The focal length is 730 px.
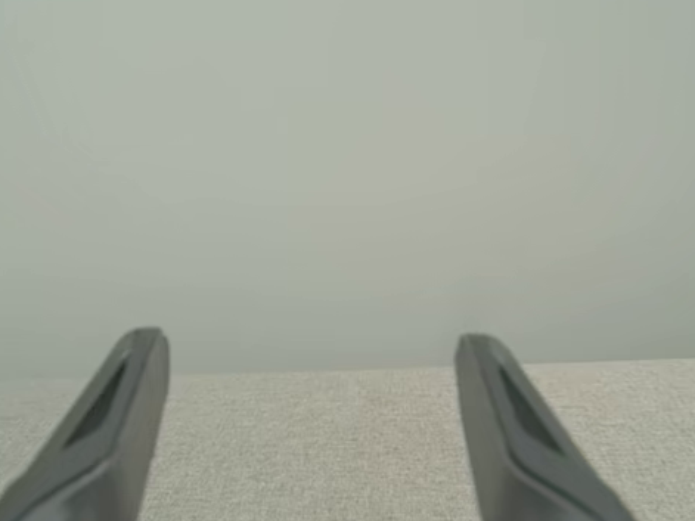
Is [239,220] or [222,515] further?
[239,220]

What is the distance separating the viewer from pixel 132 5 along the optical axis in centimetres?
64.9

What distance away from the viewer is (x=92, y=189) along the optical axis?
28.28 inches

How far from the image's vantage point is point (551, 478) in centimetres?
8.1

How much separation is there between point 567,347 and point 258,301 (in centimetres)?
31.1

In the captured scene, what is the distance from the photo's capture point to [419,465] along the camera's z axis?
38.7 cm

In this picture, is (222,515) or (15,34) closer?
(222,515)

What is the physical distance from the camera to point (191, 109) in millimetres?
679

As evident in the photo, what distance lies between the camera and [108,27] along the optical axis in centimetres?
65.7

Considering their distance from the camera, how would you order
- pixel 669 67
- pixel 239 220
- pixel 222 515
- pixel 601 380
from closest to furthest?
pixel 222 515
pixel 601 380
pixel 669 67
pixel 239 220

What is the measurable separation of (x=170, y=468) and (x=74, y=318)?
43.6 centimetres

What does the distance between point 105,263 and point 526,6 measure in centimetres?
47.3

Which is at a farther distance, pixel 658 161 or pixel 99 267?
pixel 99 267

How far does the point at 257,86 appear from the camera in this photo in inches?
26.23

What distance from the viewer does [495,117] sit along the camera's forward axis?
0.659 metres

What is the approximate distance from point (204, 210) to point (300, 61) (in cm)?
17.4

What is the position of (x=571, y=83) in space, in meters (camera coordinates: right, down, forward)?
(0.191, -0.151, 0.643)

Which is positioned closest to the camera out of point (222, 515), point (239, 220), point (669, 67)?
point (222, 515)

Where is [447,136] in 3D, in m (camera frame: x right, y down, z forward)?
(0.089, -0.111, 0.668)

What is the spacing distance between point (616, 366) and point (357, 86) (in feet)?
1.067

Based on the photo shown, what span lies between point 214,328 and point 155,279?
0.266 feet

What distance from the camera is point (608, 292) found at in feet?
2.323

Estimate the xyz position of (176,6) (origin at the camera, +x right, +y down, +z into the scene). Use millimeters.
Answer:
(-154, -227, 646)
